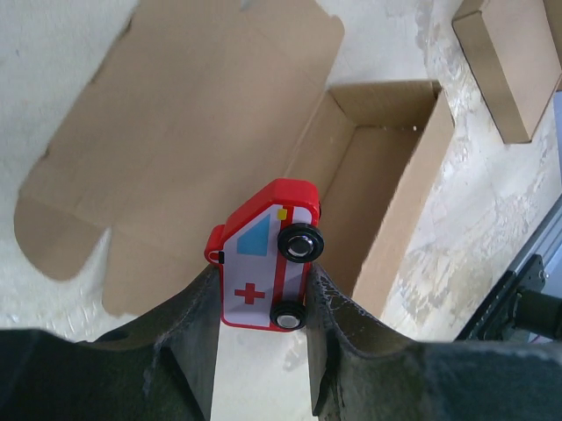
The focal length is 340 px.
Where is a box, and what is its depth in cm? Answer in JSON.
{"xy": [205, 105], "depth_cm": 23.6}
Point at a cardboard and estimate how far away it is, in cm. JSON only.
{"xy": [504, 35], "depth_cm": 38.6}
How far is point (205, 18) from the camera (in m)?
0.23
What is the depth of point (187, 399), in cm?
8.0
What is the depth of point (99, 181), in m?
0.20
